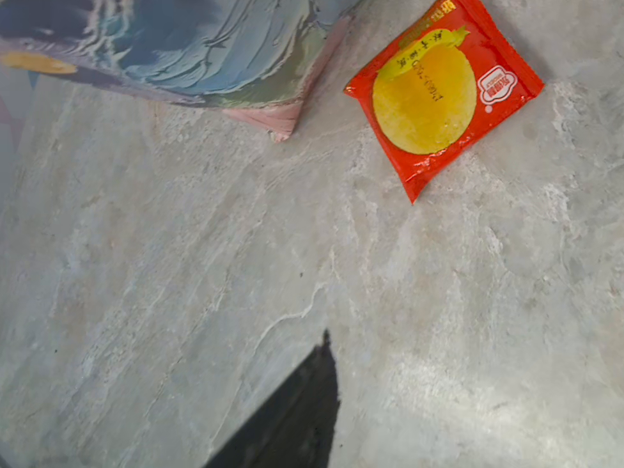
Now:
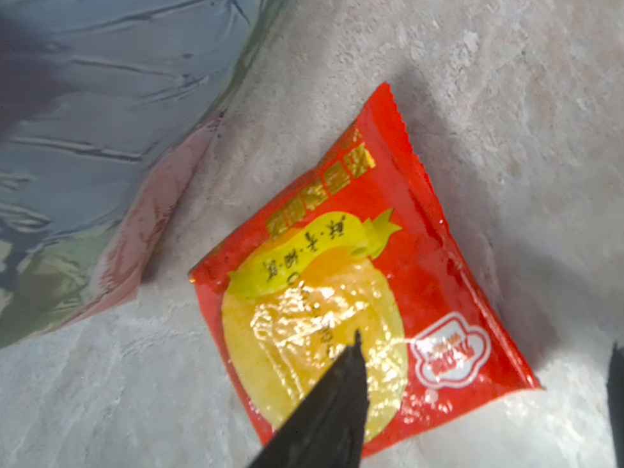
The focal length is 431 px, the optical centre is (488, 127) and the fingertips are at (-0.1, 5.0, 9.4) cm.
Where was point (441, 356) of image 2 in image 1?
[492, 86]
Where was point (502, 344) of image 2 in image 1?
[522, 77]
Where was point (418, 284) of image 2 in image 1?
[480, 54]
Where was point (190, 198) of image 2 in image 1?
[329, 71]
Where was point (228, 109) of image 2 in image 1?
[358, 14]
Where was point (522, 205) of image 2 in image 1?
[528, 18]
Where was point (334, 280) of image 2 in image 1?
[437, 60]
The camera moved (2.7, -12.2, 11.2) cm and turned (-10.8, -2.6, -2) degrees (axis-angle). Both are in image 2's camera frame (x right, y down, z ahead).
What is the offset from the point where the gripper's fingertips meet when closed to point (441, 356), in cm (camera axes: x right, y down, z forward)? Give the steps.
Match in image 1: (492, 86)
Lens distortion: small
Corrected for the turn = (492, 86) rotated by (10.8, 2.6, 2) degrees = (515, 2)
Shift in y = 2 - 356 = -354 px
Pixels from centre = 2 - 127 = -125 px
Depth = (focal length * move down - pixels from centre * move ahead) / shift = (431 * (-12.2) - (-125) * 11.2) / (-354) = (-5258.2 - (-1400)) / (-354) = -3858.2 / (-354) = 10.9 cm
Right of the camera: about -1.2 cm
Down from the camera: about 5.4 cm
Offset = (right, down, depth) - fingertips = (-1.2, 5.4, 10.9) - (-0.1, 5.0, 9.4) = (-1.1, 0.4, 1.5) cm
Between the fingers? maybe
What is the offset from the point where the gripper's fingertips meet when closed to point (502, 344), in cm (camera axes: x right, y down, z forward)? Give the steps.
Match in image 1: (522, 77)
Lens distortion: small
Corrected for the turn = (522, 77) rotated by (10.8, 2.6, 2) degrees = (547, -7)
Shift in y = -7 - 344 = -351 px
Pixels from centre = -7 - 127 = -134 px
Depth = (focal length * move down - pixels from centre * move ahead) / shift = (431 * (-12.2) - (-134) * 11.2) / (-351) = (-5258.2 - (-1500.8)) / (-351) = -3757.4 / (-351) = 10.7 cm
Right of the camera: about 0.4 cm
Down from the camera: about 5.1 cm
Offset = (right, down, depth) - fingertips = (0.4, 5.1, 10.7) - (-0.1, 5.0, 9.4) = (0.5, 0.1, 1.3) cm
Between the fingers? maybe
